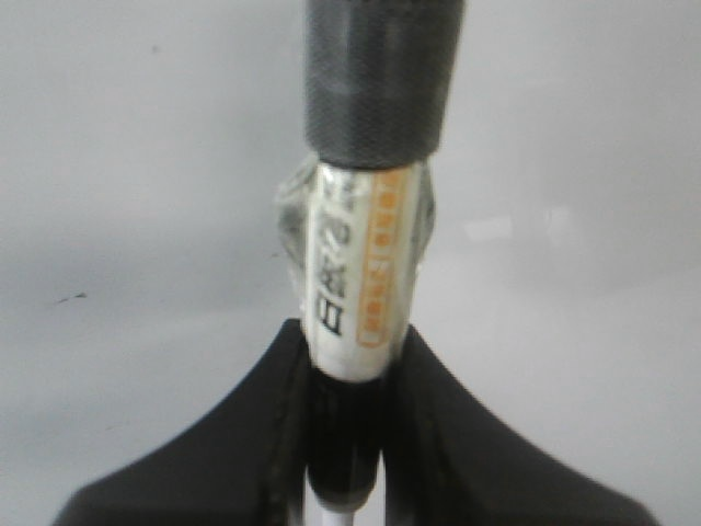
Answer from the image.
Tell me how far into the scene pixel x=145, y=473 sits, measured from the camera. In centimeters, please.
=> Relative to the camera, pixel x=145, y=473 sits at a depth of 6.1 cm.
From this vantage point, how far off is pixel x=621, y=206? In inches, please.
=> The z-distance from the camera to pixel x=621, y=206 is 6.3 in.
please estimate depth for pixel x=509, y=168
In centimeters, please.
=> In this image, the depth of pixel x=509, y=168 is roughly 14.5 cm.
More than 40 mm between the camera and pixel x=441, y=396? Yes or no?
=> Yes.
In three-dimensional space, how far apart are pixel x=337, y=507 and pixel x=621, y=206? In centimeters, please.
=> The distance from pixel x=337, y=507 to pixel x=621, y=206 is 11.6 cm.
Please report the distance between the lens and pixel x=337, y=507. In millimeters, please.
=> The camera is separated from pixel x=337, y=507 by 110 mm.
